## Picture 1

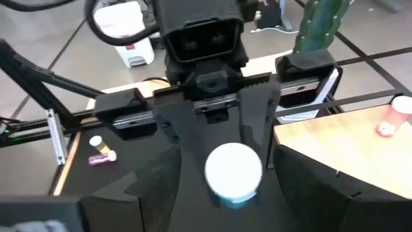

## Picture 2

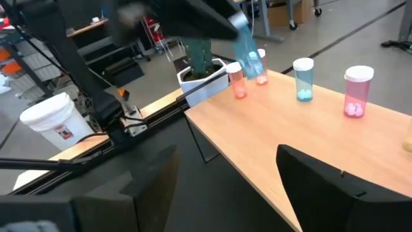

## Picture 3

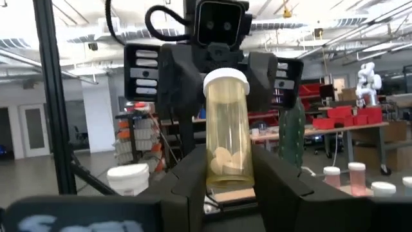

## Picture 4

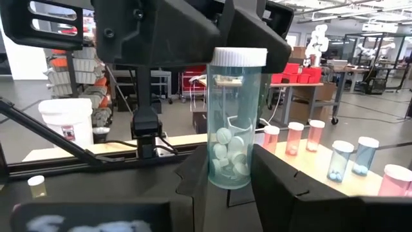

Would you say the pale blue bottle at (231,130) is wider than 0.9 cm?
Yes
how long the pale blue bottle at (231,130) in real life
6.2 cm
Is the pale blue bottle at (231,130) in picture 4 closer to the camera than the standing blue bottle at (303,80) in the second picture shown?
Yes
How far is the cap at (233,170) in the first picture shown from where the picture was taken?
10.2 cm
